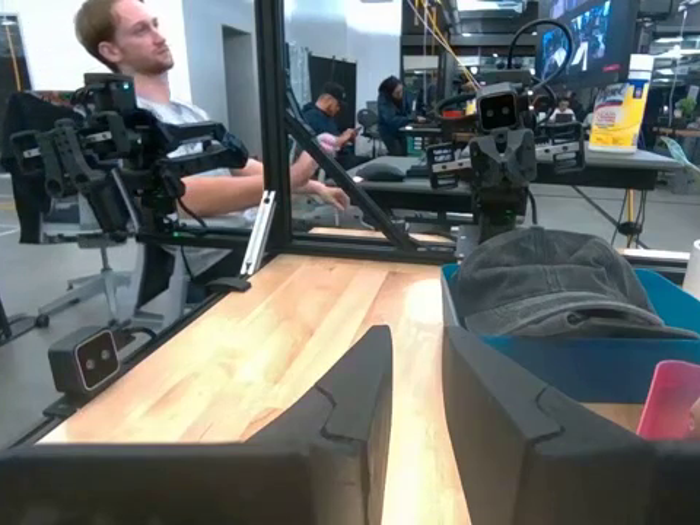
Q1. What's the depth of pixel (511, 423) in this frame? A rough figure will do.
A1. 6 centimeters

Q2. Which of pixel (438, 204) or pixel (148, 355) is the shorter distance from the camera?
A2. pixel (148, 355)

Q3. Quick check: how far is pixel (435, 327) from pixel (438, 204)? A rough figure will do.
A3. 57 centimeters

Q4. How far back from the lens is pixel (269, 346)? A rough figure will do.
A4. 52 centimeters

